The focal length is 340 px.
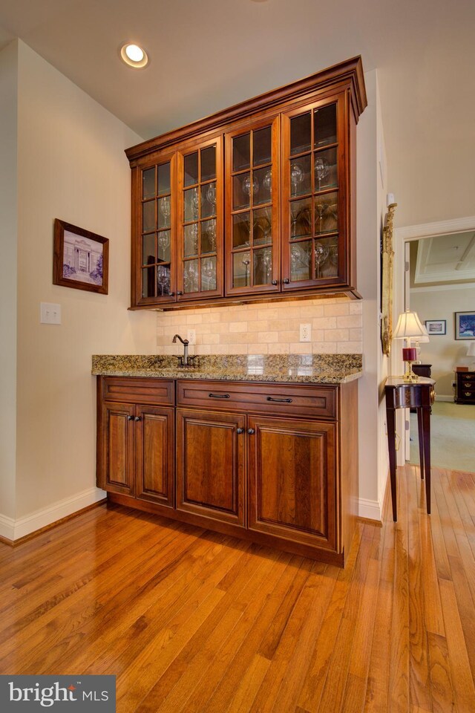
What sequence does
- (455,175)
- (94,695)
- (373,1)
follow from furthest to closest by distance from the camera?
(455,175), (373,1), (94,695)

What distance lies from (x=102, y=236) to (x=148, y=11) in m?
1.27

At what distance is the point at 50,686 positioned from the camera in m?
1.06

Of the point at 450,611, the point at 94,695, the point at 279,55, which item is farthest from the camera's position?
the point at 279,55

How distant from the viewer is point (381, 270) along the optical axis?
244cm

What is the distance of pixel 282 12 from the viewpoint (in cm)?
178

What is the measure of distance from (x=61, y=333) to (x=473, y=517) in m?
2.88

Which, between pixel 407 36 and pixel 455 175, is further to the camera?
pixel 455 175

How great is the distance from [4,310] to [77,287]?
1.49 ft

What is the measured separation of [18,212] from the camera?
1922mm

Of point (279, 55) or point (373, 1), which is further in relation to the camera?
point (279, 55)

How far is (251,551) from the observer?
5.87ft

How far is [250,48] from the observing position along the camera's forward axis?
6.55ft

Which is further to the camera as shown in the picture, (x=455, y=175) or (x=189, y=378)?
(x=455, y=175)

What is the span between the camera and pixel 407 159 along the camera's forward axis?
10.1 feet

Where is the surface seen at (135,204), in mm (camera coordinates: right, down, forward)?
(-807, -1200, 2670)

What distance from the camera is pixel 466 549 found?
1.80 metres

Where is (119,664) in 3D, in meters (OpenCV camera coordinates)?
(-0.39, 1.03, 1.13)

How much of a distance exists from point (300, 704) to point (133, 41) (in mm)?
3112

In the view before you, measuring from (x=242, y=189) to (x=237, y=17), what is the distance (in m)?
0.83

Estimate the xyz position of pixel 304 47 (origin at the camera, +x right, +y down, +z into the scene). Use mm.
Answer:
(396, -1818, 1991)

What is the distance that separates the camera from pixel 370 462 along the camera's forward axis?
83.5 inches

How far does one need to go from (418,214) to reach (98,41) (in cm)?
300
